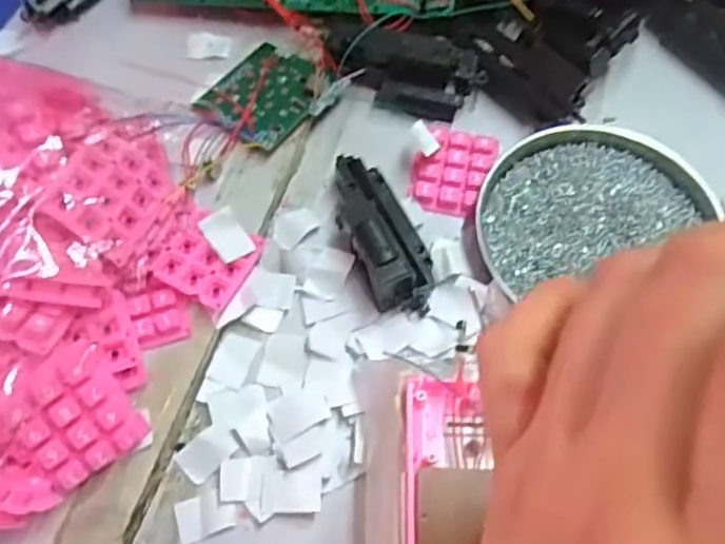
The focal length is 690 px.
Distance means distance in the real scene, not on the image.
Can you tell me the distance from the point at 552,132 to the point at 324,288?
0.555 ft

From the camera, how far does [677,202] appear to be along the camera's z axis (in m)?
0.40

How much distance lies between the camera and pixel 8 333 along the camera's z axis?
308mm

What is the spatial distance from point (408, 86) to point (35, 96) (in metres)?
0.21

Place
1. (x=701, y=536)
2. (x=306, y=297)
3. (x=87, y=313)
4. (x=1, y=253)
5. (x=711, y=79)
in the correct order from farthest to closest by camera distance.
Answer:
(x=711, y=79), (x=306, y=297), (x=87, y=313), (x=1, y=253), (x=701, y=536)

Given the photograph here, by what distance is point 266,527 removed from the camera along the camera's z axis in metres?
0.33

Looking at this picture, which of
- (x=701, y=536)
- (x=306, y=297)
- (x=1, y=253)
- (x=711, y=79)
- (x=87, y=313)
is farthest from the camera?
(x=711, y=79)

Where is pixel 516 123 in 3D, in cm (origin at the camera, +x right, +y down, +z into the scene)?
(10.0, -9.5, 44.4)

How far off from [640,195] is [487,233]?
94 mm

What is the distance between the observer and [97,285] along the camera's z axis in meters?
0.34

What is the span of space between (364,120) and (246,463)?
22.5 cm

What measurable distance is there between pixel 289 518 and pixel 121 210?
0.17 metres

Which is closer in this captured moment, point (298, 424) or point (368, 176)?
point (298, 424)

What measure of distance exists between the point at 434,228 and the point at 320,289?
0.255ft

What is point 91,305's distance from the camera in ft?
1.10

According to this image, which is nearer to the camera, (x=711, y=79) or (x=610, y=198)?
(x=610, y=198)

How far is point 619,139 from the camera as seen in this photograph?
1.363 feet

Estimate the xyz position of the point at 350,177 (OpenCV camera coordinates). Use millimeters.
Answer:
(-7, -56, 406)

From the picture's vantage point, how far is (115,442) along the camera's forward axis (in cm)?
32.7

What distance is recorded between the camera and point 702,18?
44.9 cm

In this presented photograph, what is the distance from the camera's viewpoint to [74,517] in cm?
33.0

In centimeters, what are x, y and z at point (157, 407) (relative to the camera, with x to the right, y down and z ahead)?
(-10.6, 7.0, 35.5)

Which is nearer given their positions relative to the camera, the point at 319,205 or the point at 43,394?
the point at 43,394
